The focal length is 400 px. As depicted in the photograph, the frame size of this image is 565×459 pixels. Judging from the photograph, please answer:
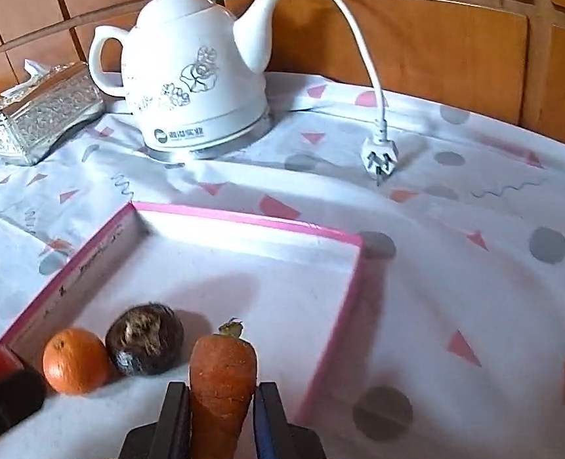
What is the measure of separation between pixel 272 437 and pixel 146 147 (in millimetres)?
435

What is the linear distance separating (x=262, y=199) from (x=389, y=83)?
22.6cm

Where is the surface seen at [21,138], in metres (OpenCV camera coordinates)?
(-0.357, -0.141, 0.473)

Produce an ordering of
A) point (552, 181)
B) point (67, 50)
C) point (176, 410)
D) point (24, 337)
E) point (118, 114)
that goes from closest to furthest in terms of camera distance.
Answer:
point (176, 410)
point (24, 337)
point (552, 181)
point (118, 114)
point (67, 50)

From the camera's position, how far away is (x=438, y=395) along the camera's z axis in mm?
187

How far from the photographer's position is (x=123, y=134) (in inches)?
19.47

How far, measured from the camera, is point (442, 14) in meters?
0.348

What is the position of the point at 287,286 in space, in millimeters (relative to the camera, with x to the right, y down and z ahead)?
(3, 36, 252)

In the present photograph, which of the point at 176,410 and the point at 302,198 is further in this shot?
the point at 302,198

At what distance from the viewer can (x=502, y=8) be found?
30.9 centimetres

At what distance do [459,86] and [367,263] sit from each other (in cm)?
25.6

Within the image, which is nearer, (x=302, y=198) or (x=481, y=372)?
(x=481, y=372)

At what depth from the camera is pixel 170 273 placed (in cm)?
27.5

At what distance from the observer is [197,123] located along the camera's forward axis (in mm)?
386

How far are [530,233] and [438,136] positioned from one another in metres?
0.165

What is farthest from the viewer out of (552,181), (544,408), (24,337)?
(552,181)

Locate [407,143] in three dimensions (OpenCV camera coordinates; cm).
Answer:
(12.7, -8.8, 38.8)

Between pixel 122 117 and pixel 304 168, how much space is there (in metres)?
0.332

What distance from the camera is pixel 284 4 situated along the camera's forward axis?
17.04 inches

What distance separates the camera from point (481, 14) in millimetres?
324

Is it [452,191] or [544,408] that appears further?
[452,191]

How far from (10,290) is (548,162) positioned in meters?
0.517

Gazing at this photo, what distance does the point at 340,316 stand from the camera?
0.201 meters
